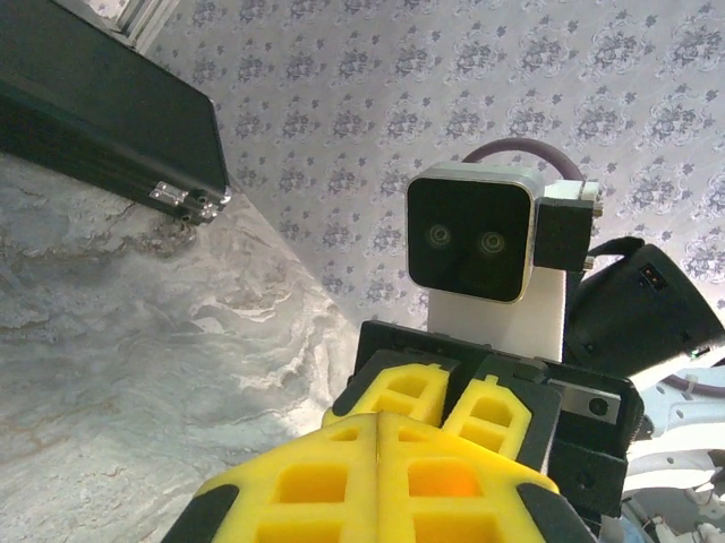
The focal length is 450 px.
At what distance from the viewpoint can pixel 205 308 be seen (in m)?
0.46

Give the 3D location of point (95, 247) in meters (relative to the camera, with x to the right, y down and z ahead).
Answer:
(-0.249, -0.023, 0.403)

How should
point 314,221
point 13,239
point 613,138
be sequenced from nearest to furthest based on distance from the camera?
point 13,239
point 613,138
point 314,221

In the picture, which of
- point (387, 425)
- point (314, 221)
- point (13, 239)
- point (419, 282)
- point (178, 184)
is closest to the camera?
point (387, 425)

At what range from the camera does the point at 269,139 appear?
0.72 metres

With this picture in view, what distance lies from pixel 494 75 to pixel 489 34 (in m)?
0.05

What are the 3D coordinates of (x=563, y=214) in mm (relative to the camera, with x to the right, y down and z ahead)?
(60, -18, 135)

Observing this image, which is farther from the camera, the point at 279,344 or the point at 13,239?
the point at 279,344

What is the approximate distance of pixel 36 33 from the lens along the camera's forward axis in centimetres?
41.3

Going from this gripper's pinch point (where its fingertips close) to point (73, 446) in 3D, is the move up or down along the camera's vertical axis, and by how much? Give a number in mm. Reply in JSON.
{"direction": "down", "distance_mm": 82}

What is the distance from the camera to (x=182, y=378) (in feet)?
1.27

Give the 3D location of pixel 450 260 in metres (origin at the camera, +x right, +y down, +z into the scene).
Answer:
(0.028, -0.004, 0.154)

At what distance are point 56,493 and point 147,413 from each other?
81 millimetres

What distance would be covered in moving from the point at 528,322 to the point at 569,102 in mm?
516

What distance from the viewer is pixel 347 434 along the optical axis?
8.0 cm

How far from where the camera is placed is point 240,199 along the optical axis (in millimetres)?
638

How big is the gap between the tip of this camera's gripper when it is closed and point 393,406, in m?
0.03

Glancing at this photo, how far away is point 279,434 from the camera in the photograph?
43.1 cm

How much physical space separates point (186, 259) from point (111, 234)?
0.08 m

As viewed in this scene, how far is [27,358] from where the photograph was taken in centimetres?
30.5

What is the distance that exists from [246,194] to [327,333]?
30.9cm

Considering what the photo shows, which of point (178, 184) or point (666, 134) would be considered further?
point (666, 134)

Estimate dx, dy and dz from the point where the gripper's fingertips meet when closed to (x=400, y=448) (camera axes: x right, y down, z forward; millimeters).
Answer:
(4, -6, -20)

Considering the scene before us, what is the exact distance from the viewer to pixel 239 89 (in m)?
0.72

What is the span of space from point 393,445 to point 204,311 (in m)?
0.42

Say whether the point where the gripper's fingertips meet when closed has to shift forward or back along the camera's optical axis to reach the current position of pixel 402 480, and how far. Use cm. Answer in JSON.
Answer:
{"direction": "back", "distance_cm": 2.8}

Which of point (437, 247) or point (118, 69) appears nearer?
point (437, 247)
